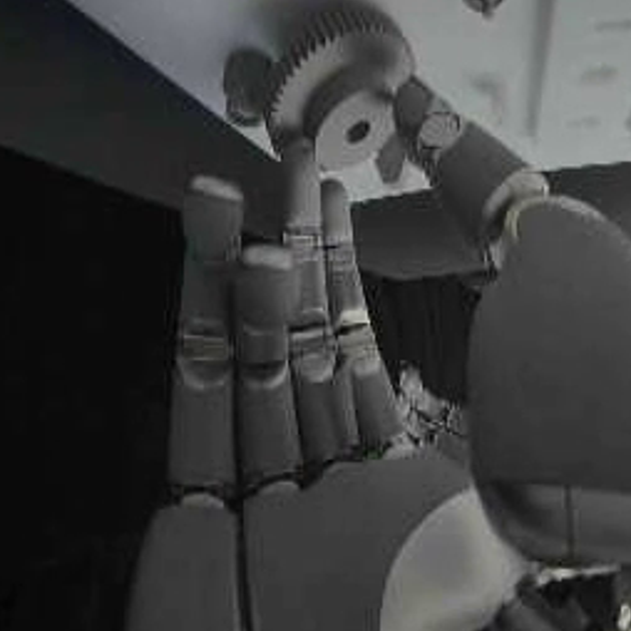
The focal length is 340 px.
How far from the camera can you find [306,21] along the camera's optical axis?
10.9 centimetres

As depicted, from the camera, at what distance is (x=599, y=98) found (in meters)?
0.11

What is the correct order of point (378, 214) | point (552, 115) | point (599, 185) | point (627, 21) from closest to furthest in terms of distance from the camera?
point (627, 21) → point (552, 115) → point (599, 185) → point (378, 214)

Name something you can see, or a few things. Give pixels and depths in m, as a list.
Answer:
- toothed gear (341, 95): 0.115 m

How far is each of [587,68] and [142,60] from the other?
20.4cm

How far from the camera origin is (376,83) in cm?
11.4

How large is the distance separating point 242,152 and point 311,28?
0.12 m

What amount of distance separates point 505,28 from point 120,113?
20.4 cm

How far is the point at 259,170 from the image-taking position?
0.24 metres

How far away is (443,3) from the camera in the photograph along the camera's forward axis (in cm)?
9.1

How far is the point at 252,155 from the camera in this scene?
0.22 metres

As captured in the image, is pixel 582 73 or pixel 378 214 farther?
pixel 378 214

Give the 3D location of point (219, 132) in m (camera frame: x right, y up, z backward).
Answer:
(-0.063, 0.087, -0.195)

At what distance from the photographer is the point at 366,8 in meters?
0.10

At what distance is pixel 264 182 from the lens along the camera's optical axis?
0.26 m

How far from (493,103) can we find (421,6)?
7.0cm

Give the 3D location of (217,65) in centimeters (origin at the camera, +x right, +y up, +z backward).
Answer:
(-4.9, 8.6, -13.4)

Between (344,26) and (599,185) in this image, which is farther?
(599,185)
